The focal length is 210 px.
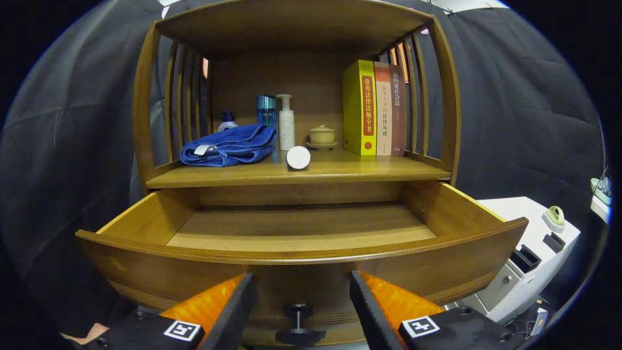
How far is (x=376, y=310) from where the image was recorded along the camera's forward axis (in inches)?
3.23

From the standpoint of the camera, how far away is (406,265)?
0.14 m

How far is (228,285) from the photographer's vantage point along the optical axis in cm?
11.2

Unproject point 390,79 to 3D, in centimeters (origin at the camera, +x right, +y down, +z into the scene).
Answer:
(19.0, -26.4, 43.6)

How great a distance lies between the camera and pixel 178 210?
15.15 inches

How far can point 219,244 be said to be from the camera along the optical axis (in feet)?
1.12

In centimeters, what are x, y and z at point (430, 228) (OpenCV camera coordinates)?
(23.9, 11.6, 36.2)

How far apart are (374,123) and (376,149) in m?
0.07

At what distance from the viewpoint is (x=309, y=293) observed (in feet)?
0.46

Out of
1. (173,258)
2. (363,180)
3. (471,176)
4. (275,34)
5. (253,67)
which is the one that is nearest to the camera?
(173,258)

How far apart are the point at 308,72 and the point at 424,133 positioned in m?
0.40

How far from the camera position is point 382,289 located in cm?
10.7

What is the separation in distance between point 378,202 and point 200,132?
52.1cm

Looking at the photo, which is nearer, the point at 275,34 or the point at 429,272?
the point at 429,272

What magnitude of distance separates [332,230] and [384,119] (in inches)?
12.16

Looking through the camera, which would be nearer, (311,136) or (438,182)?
(438,182)

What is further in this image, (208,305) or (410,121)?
(410,121)

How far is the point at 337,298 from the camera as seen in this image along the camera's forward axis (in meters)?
0.14

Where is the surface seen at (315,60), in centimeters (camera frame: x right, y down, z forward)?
(1.7, -40.8, 56.7)

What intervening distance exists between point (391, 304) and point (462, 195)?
26.5cm

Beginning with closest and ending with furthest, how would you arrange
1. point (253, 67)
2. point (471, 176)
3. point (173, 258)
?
point (173, 258), point (253, 67), point (471, 176)

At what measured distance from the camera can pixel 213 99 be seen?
58.6 centimetres

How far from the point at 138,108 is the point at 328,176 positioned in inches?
14.00
